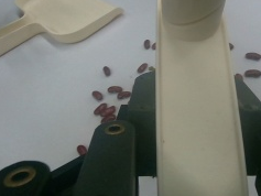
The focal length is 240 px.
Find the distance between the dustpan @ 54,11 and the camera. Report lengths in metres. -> ~0.407 m
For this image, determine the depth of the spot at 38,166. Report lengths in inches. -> ~2.6 in
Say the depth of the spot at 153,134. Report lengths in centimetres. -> ~7.9 cm
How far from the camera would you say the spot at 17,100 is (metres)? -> ~0.303 m
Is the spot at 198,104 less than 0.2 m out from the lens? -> yes
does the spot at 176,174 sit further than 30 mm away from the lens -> yes
